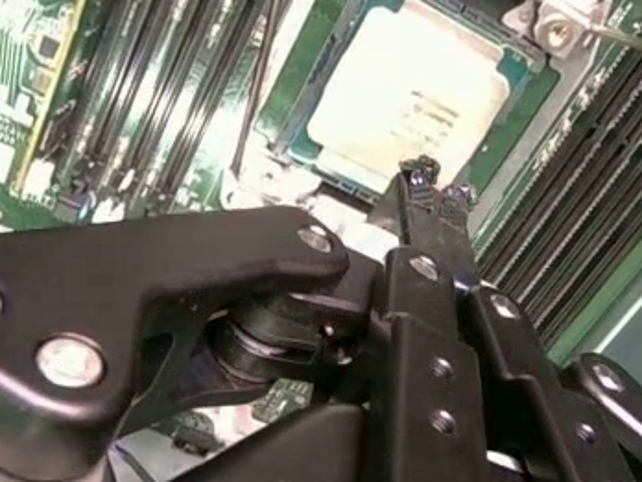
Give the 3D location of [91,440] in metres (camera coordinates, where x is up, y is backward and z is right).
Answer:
(-0.019, -0.070, -0.022)

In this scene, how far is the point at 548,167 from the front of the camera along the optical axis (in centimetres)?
20.2

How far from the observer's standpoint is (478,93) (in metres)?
0.186

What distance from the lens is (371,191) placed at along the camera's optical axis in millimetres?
202

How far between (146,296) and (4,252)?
0.052 ft

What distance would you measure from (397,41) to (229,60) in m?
0.043

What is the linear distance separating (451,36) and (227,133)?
2.54 inches

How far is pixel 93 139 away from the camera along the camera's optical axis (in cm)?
19.8

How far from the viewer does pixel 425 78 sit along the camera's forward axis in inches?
7.26

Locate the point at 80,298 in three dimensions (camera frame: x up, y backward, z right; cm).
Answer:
(-0.6, -8.0, -2.6)

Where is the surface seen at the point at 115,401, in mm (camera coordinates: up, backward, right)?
(-15, -71, -20)

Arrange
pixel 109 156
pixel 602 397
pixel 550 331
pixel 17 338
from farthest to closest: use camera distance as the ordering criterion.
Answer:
1. pixel 550 331
2. pixel 109 156
3. pixel 602 397
4. pixel 17 338

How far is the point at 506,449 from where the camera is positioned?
4.01 inches

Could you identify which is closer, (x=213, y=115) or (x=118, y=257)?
(x=118, y=257)

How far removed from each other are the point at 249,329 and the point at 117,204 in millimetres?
99

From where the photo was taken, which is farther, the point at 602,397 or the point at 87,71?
the point at 87,71

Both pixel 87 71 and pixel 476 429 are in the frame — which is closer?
pixel 476 429

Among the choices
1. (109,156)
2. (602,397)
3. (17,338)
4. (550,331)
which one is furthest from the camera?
(550,331)

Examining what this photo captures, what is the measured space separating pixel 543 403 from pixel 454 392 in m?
0.016

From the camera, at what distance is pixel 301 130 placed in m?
0.195

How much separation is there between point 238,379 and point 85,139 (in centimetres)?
11.0

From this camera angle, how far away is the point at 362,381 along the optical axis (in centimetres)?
10.3

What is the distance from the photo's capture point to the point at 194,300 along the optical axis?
95 millimetres
